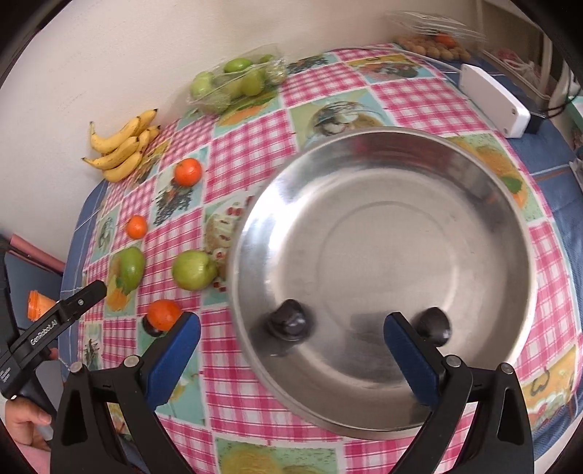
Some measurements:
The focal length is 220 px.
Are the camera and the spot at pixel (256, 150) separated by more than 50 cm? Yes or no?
no
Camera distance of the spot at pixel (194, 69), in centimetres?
roughly 33.0 cm
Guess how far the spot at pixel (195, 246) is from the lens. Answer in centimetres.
roughly 23.6 cm
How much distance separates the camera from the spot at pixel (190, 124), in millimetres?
roughly 374 mm
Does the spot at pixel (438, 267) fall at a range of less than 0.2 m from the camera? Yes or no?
yes
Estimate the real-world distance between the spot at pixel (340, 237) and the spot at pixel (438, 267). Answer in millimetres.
roughly 84 mm
